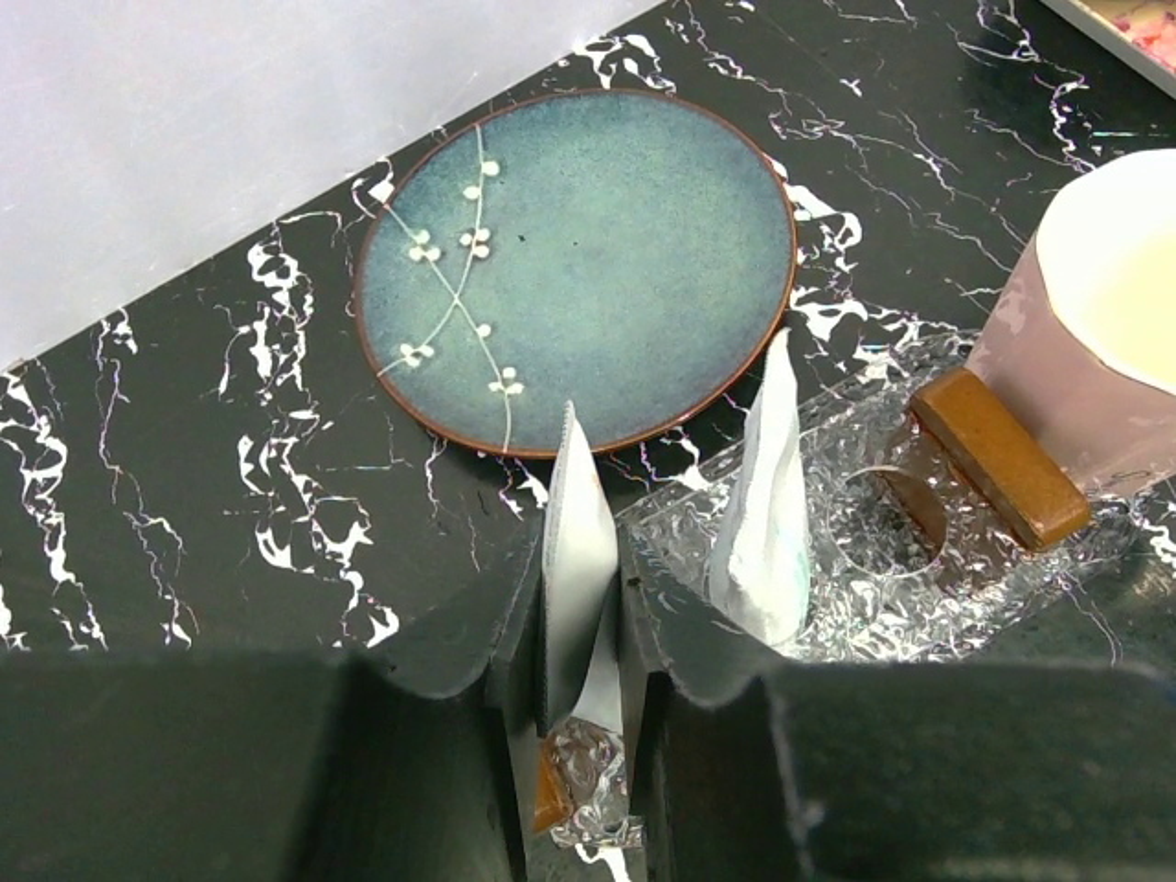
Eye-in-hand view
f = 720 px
The true width of the teal plate is 8 in.
Of the pink mug and the teal plate, the shallower in depth is the pink mug.
